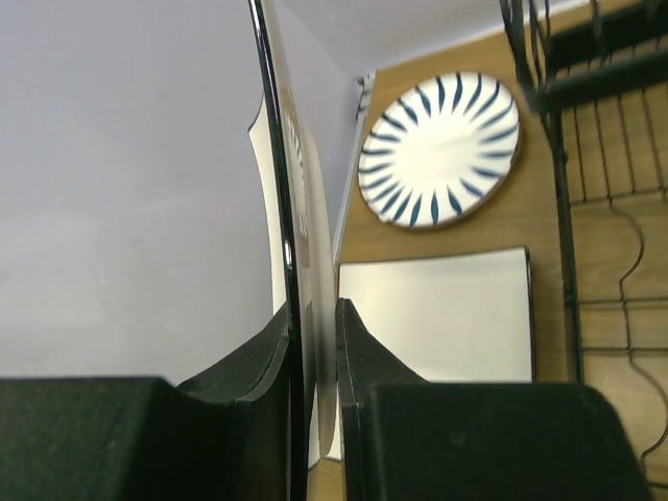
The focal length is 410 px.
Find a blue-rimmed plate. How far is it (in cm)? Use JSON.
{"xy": [439, 150], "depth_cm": 47.8}
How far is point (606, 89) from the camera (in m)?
0.159
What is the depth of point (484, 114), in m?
0.456
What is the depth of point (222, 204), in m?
0.435
